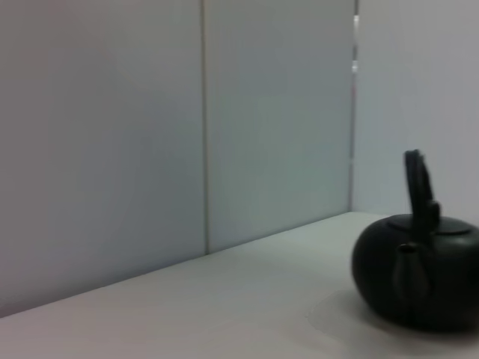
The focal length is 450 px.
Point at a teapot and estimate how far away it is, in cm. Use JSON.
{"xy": [416, 259], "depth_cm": 33.5}
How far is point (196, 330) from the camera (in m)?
0.404
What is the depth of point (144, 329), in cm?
40.8
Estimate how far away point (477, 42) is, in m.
0.736
